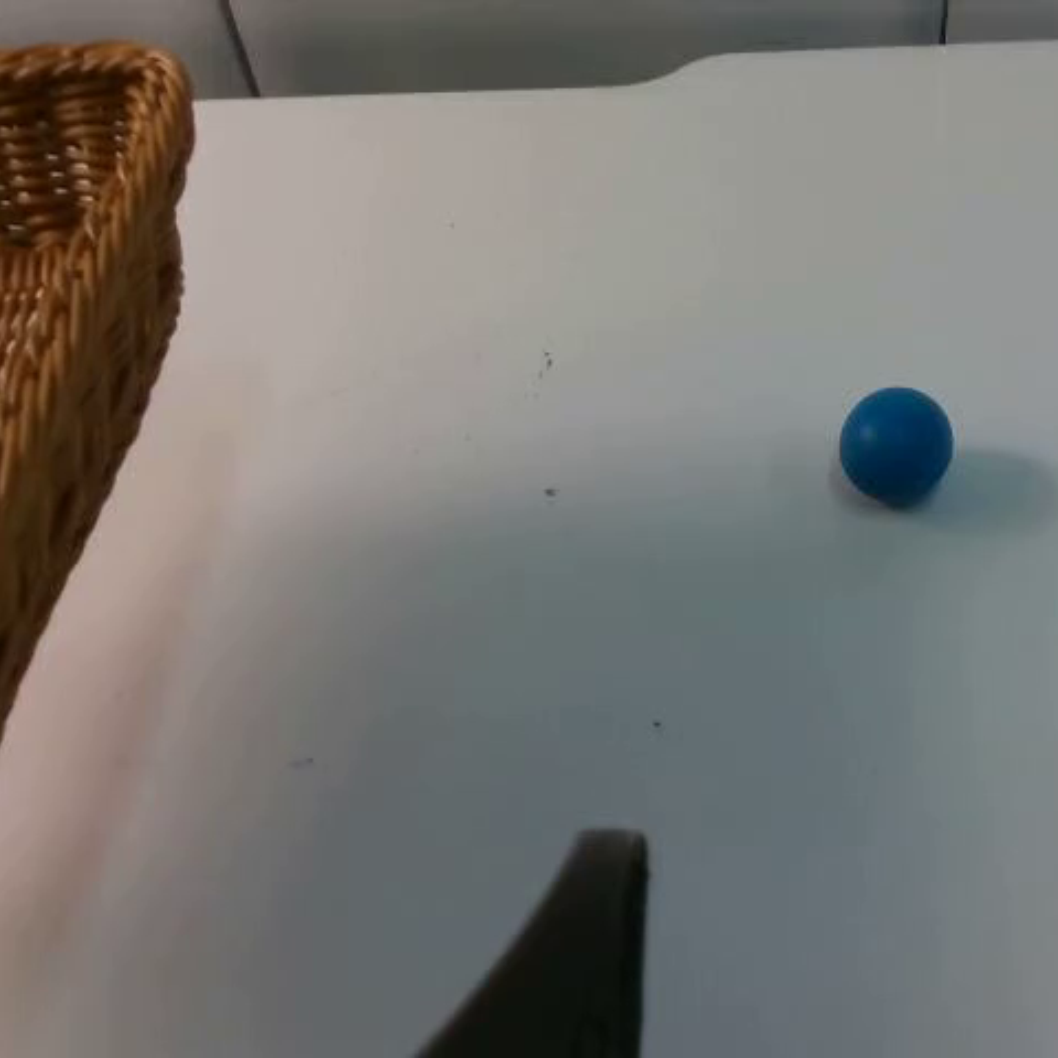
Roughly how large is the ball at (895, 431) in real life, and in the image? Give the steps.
Real size ≈ 4.7 cm
Opposite edges: (895, 389), (895, 510)
Size in pixels = 510 − 389 = 121 px
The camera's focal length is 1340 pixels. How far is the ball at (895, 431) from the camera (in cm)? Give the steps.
Distance = focal length × real size / size in pixels = 1340 × 4.7 / 121 = 52.0 cm
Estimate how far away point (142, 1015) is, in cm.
40.8
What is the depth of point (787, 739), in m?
0.46
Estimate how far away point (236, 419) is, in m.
0.58
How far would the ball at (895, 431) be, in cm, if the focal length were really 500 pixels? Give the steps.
Distance = focal length × real size / size in pixels = 500 × 4.7 / 121 = 19.4 cm
